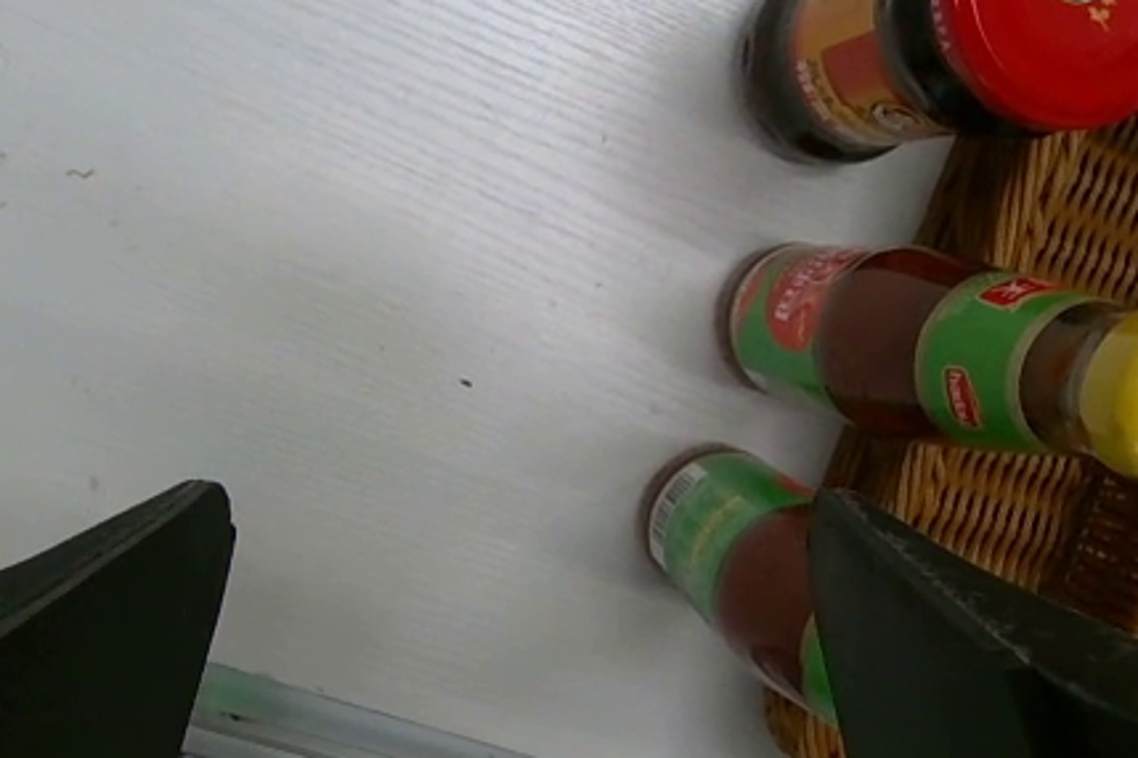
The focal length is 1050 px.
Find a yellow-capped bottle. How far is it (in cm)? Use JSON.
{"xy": [921, 343], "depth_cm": 24.0}
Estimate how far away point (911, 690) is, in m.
0.106
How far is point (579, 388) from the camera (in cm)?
35.7
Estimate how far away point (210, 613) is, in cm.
14.5
